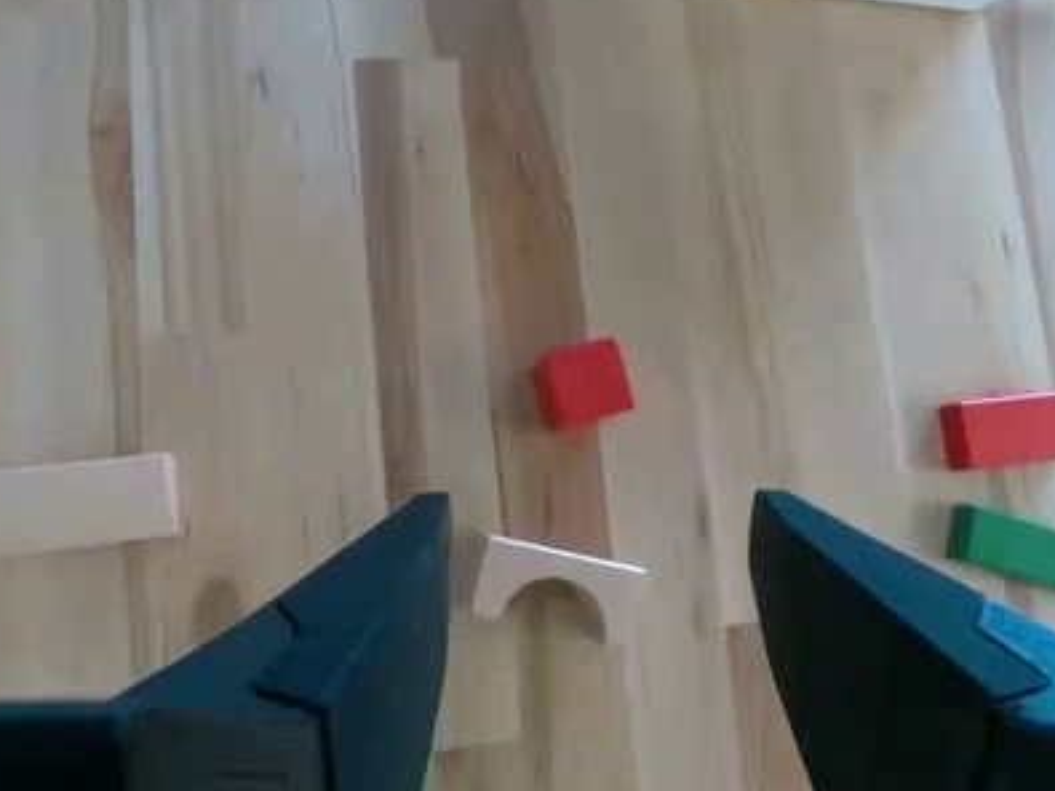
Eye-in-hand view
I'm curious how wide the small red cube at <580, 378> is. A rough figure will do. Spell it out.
thirty-six millimetres
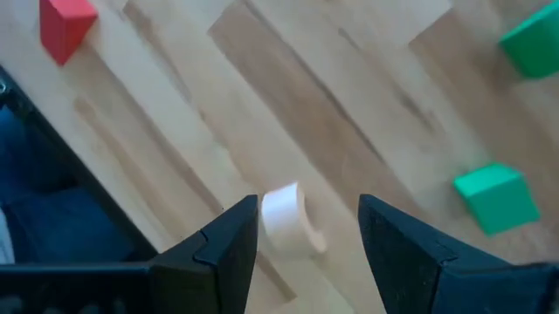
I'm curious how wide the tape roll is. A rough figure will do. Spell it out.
thirty-five millimetres
